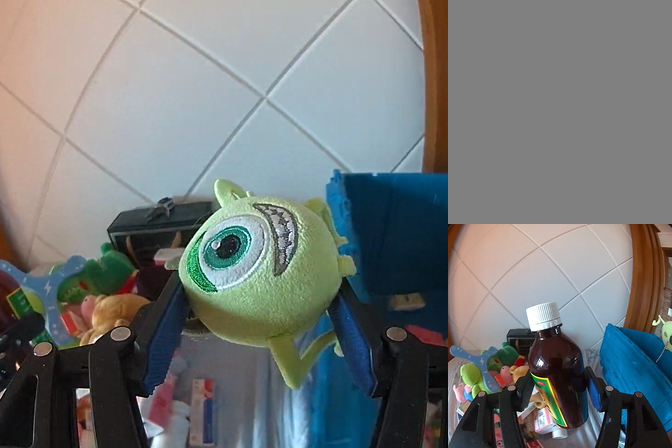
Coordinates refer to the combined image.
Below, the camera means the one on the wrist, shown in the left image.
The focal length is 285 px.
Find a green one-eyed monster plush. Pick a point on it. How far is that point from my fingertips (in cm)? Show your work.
Where the fingertips would meet: pixel (264, 279), depth ≈ 12.9 cm
Green one-eyed monster plush: pixel (255, 272), depth ≈ 9.3 cm
Forward = object depth - fingertip depth = 9.3 - 12.9 = -3.6 cm
Right of the fingertips ≈ -0.3 cm
Down from the fingertips ≈ -1.3 cm
Distance = √(forward² + right² + down²) = √((-3.6)² + (-0.3)² + (-1.3)²) = 3.8 cm
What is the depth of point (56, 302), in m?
0.449
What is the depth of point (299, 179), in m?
0.763
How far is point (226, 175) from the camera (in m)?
0.743
